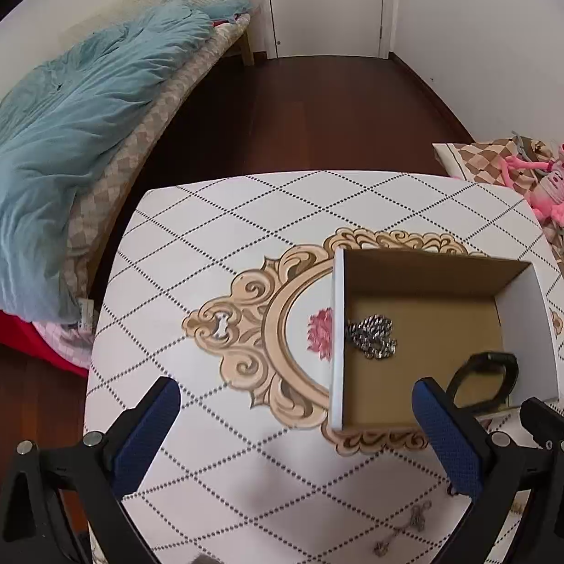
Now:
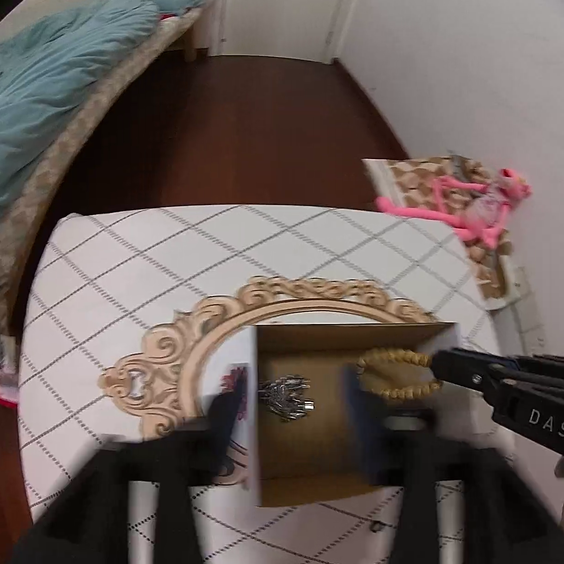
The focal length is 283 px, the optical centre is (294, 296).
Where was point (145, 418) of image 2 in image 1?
[227, 358]
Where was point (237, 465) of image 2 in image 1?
[320, 407]
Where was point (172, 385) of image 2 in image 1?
[257, 325]
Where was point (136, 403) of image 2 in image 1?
[219, 343]
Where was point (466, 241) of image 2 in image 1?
[537, 221]
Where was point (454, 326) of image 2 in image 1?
[532, 269]
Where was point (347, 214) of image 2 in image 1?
[422, 178]
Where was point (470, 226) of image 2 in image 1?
[540, 206]
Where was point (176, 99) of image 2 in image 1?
[242, 101]
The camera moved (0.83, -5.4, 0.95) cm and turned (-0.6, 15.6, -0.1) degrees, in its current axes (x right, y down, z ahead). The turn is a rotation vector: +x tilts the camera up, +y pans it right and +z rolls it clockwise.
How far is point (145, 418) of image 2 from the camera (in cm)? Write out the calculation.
Same point in image 1: (227, 358)
Lens distortion: too large to triangulate
Estimated depth ≈ 20.2 cm
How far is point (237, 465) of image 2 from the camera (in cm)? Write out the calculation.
Same point in image 1: (320, 407)
Lens distortion: too large to triangulate
Estimated depth ≈ 20.2 cm
